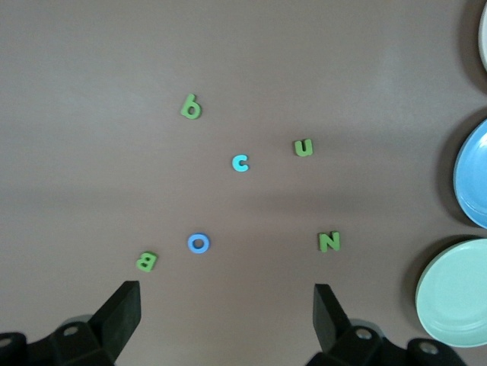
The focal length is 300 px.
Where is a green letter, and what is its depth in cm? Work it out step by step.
Position in the image: (192, 110)
Opposite edges: (185, 103), (201, 111)
Size in the image = √((201 − 185)² + (111 − 103)²) = 18 px
Physical size ≈ 2.6 cm
Depth = focal length × physical size ÷ size in the image = 300 × 2.6 ÷ 18 = 43.3 cm
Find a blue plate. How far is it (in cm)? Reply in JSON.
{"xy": [470, 167], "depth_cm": 45.2}
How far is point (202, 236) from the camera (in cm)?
46.1
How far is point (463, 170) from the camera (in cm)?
44.9
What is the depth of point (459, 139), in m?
0.450
